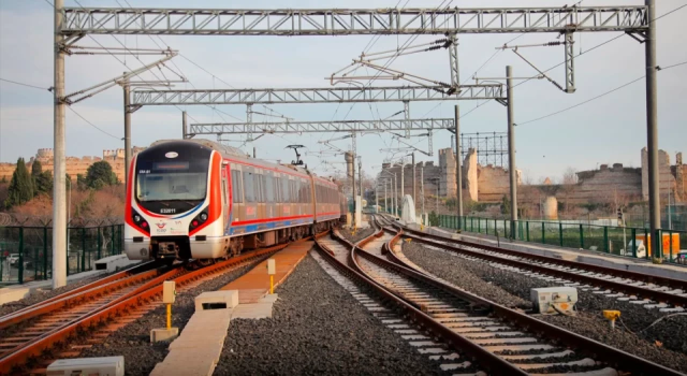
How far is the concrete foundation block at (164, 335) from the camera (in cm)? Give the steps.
Opposite edges: (149, 335), (178, 333)
Physical size ~ 38.0 cm
Apparent size = sqrt((178 - 149)**2 + (335 - 333)**2) = 29 px
Focal length ~ 690 px
Distance = focal length * physical size / apparent size = 690 * 38.0 / 29 = 904.1 cm
